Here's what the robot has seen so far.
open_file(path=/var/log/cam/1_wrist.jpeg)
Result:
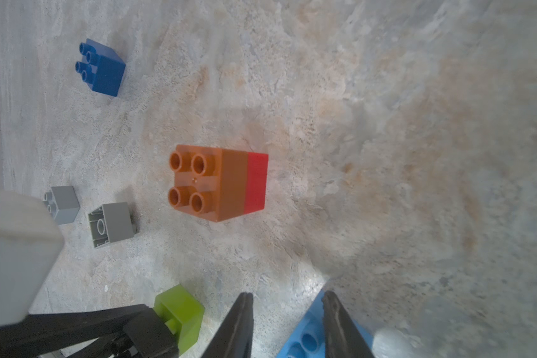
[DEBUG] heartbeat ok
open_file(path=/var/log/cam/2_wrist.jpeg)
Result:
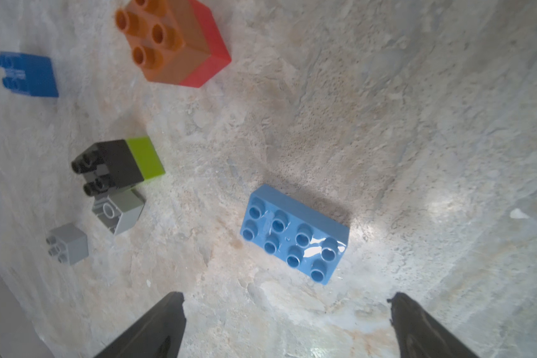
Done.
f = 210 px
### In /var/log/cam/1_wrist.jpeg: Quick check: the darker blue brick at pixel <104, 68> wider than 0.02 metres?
Yes

